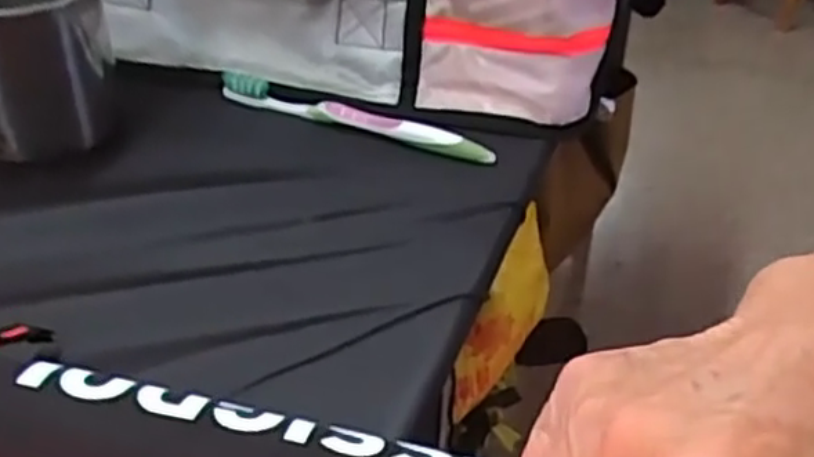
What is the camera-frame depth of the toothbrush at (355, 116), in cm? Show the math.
Opposite edges: (222, 83), (496, 159)
True span parallel to the image plane ≈ 18.4 cm
Span in the image = sqrt((496 - 222)^2 + (159 - 83)^2) = 284 px
Focal length ≈ 910 px
Distance = focal length * true span / span in the image = 910 * 18.4 / 284 = 59.0 cm
